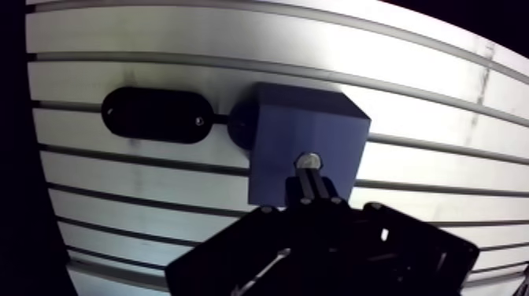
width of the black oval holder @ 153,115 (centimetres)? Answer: 4.4 cm
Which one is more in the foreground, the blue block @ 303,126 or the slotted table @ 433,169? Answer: The blue block
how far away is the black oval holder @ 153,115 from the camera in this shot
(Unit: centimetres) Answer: 24.7 cm
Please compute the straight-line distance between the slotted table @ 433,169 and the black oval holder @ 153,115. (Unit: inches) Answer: 11.2 in
